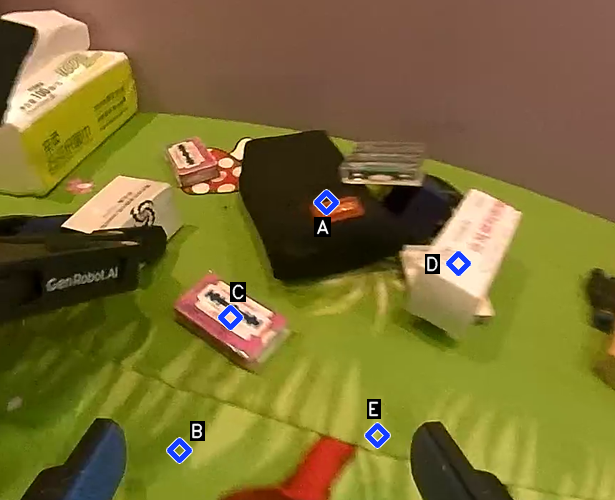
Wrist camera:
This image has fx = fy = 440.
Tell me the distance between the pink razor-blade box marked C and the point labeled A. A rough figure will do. roughly 7 cm
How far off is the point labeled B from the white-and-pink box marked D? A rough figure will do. roughly 14 cm
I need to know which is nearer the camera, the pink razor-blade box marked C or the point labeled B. the point labeled B
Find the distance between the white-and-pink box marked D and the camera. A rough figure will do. roughly 18 cm
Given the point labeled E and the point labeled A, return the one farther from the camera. the point labeled A
